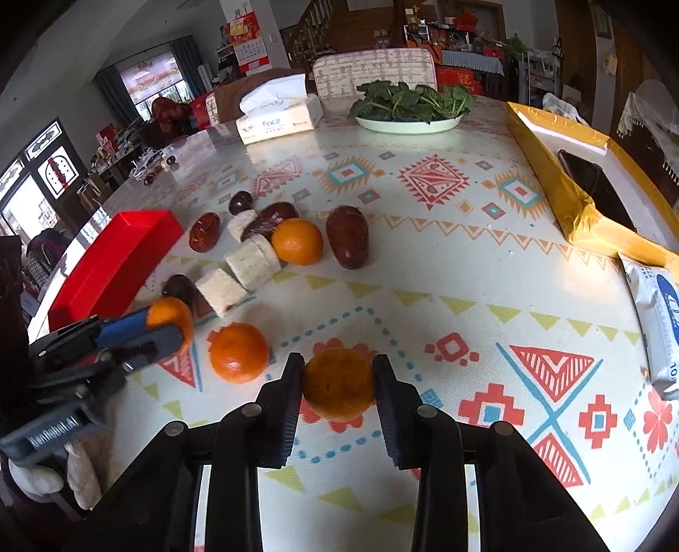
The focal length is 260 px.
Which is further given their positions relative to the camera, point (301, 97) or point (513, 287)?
point (301, 97)

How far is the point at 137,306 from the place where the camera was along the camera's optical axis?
0.214 metres

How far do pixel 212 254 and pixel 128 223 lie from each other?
0.996ft

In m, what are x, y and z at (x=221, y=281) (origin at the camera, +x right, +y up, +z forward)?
(-0.074, 0.008, 0.158)

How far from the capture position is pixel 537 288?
0.137 meters

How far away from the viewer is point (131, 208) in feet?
1.398

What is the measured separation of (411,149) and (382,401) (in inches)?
11.43

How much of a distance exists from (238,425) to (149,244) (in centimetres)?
25.5

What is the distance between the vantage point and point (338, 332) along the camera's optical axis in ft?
0.501

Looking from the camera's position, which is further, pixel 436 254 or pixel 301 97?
pixel 301 97

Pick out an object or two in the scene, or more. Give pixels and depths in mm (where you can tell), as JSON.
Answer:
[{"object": "yellow box", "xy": [585, 203]}, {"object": "tissue box", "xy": [277, 116], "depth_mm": 358}, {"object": "loose orange", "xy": [239, 353], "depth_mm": 127}, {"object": "wipes pack", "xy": [657, 322]}, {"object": "red box", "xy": [118, 254], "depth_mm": 300}]

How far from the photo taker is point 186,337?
13.6 centimetres

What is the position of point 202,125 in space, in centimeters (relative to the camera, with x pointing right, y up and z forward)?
(-146.1, 185.1, 215.5)

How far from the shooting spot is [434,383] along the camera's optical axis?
122 millimetres

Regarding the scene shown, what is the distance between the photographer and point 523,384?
10.7 cm

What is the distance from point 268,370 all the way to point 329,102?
622mm

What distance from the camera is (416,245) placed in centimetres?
18.0

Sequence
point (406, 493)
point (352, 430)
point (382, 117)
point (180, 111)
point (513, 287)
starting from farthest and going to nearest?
point (180, 111)
point (382, 117)
point (513, 287)
point (352, 430)
point (406, 493)
